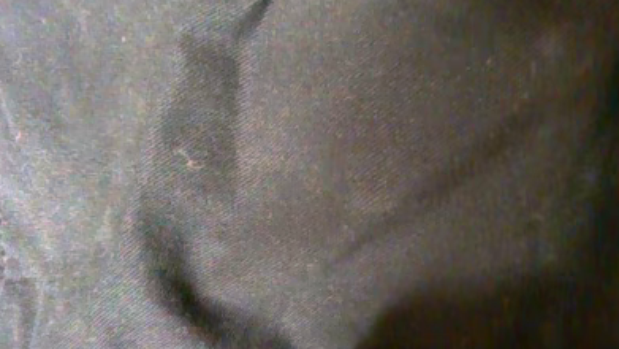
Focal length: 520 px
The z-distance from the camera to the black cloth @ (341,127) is 100mm.
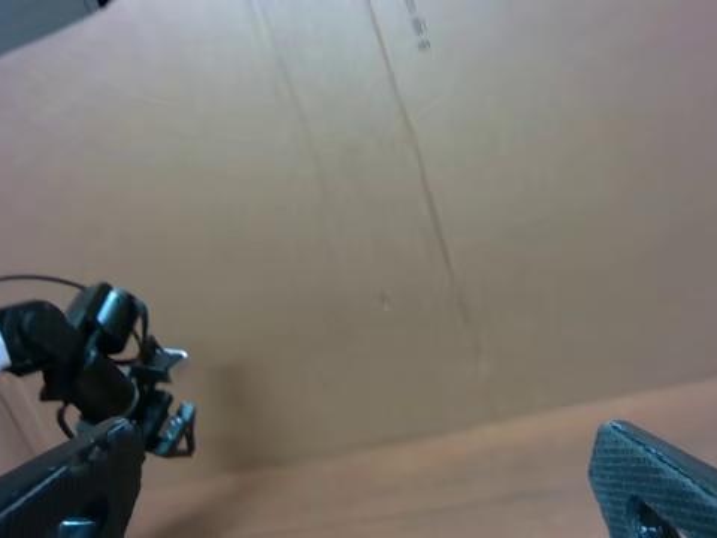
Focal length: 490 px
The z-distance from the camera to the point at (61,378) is 493mm.
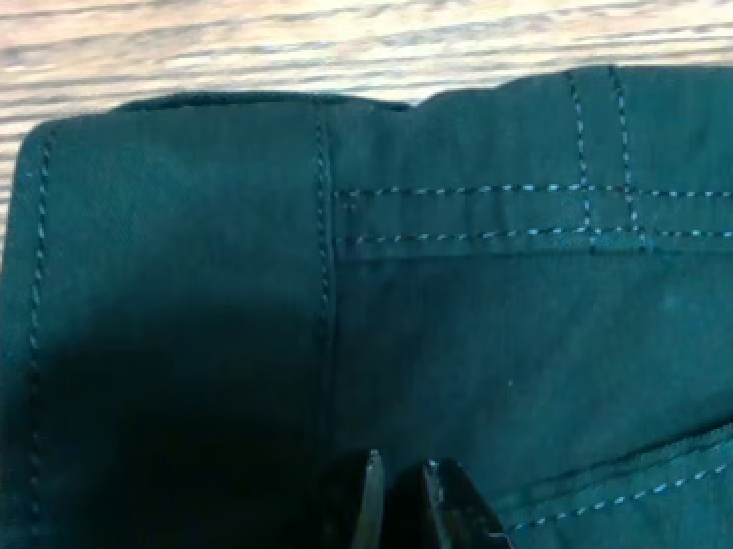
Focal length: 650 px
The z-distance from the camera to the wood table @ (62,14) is 127mm.
